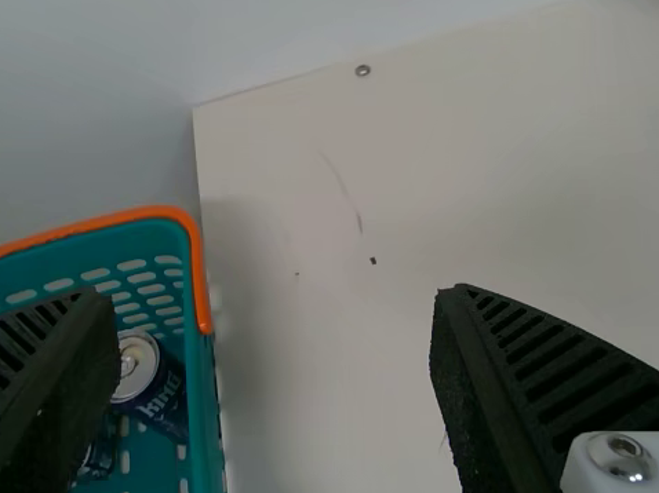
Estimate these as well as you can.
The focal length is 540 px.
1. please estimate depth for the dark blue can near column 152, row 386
approximately 0.375 m
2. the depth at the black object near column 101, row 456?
approximately 0.477 m
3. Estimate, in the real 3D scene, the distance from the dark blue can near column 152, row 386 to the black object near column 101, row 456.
approximately 0.155 m
